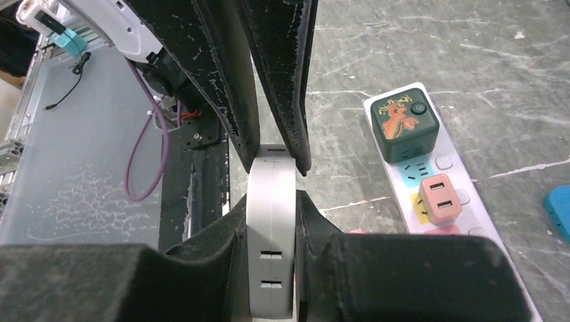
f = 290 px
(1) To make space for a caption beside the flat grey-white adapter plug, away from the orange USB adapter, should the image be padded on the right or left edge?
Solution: Left.
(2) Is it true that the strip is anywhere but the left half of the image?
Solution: Yes.
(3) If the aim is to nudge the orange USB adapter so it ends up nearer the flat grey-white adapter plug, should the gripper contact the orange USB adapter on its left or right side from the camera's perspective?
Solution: Right.
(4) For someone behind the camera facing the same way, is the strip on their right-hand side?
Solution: Yes.
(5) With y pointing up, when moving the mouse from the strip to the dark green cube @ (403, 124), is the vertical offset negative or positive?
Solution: Positive.
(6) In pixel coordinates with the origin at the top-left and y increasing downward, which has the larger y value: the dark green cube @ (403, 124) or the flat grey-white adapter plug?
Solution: The flat grey-white adapter plug.
